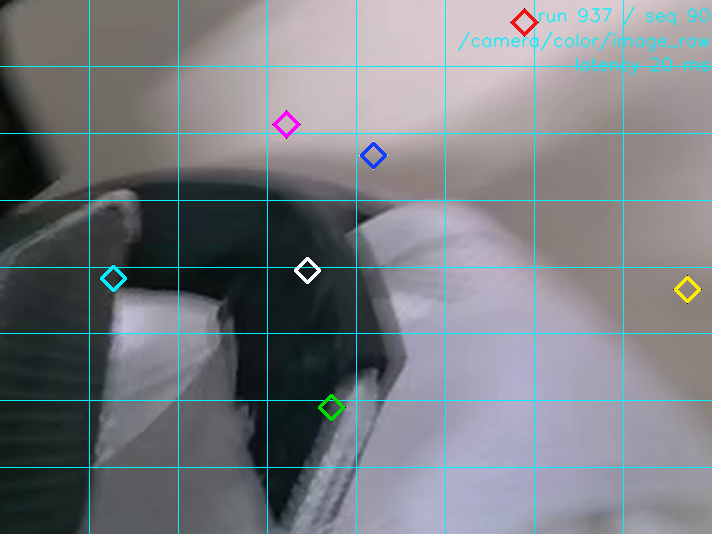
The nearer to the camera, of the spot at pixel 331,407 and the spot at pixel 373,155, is the spot at pixel 331,407.
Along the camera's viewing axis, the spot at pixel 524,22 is 5.7 inches out.
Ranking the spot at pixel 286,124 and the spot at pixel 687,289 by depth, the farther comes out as the spot at pixel 286,124.
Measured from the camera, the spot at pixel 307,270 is 4.7 inches away.
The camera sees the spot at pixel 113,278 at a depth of 3.9 inches.
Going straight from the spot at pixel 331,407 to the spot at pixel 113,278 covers 1.1 inches.
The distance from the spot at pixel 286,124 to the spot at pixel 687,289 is 2.6 inches.
